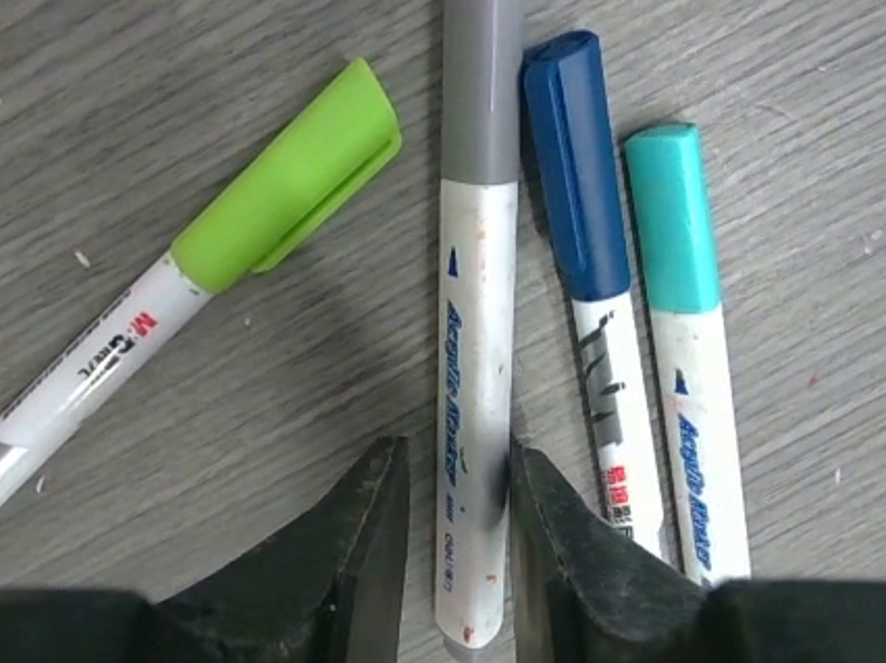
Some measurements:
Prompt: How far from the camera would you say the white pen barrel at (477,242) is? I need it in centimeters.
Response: Approximately 13.0 cm.

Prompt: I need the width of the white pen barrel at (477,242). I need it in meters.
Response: Around 0.012 m, I'd say.

